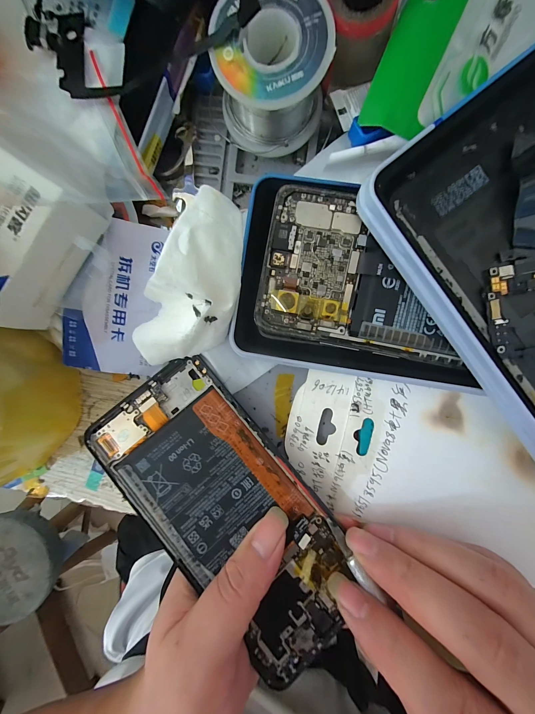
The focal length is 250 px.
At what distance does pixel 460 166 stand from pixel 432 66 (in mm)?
47

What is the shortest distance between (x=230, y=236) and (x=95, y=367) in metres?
0.11

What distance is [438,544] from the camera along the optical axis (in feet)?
0.38

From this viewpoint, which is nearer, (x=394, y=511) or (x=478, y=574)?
(x=478, y=574)

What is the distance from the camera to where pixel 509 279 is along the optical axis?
0.11 metres

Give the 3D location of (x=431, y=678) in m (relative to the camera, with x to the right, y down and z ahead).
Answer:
(0.062, 0.121, 0.093)

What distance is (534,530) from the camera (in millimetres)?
137

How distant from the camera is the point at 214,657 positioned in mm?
102

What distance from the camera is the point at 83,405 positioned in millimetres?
161

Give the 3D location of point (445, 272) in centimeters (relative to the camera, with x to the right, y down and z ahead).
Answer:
(8.2, -3.9, 11.4)

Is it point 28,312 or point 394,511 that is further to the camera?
point 394,511

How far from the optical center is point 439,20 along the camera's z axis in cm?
10.8

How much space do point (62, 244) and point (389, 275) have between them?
6.24 inches

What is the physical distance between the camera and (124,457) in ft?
0.44

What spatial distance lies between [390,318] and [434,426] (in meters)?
0.07

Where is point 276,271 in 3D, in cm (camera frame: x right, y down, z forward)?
(0.5, -4.5, 13.2)

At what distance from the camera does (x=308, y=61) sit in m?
0.11

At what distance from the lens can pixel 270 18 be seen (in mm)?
108

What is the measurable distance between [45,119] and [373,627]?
0.28m

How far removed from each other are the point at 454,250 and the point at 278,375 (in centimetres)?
10.6

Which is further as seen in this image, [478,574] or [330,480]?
[330,480]
